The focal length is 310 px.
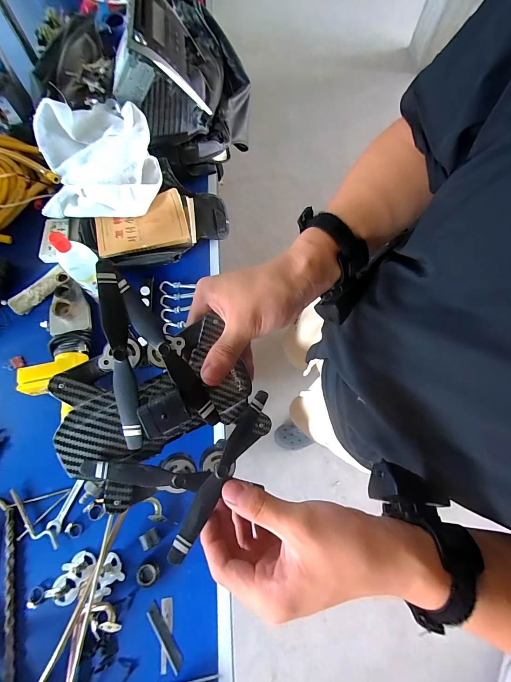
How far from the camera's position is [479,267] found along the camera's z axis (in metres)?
0.204

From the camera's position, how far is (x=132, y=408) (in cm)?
23.5

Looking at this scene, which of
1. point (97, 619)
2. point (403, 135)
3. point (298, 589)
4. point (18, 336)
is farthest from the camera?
point (18, 336)

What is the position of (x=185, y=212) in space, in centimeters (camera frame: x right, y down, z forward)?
(-16.8, -30.7, 74.1)

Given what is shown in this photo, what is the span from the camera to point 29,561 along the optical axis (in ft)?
1.759

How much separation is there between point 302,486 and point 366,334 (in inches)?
44.24

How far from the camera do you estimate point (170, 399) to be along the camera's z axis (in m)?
0.221

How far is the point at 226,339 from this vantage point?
0.249 metres

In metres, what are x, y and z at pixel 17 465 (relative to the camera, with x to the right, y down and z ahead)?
(-0.454, 0.237, 0.590)

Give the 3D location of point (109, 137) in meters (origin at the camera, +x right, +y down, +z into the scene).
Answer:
(-0.352, -0.488, 0.743)

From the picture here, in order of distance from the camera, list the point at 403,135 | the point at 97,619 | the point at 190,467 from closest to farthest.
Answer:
the point at 190,467, the point at 403,135, the point at 97,619

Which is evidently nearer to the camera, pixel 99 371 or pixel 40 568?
pixel 99 371

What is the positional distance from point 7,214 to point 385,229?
0.837 metres

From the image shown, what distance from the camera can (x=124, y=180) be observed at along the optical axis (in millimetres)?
700

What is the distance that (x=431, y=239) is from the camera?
0.250 metres

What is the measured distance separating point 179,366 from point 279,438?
1117 millimetres

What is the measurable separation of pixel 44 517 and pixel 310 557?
58.1 centimetres

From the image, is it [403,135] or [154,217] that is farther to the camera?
[154,217]

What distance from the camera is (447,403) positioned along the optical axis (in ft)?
0.821

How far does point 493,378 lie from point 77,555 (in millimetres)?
671

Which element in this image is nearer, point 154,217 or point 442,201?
point 442,201

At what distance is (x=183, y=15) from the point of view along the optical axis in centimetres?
92.4

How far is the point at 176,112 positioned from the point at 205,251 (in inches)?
15.86
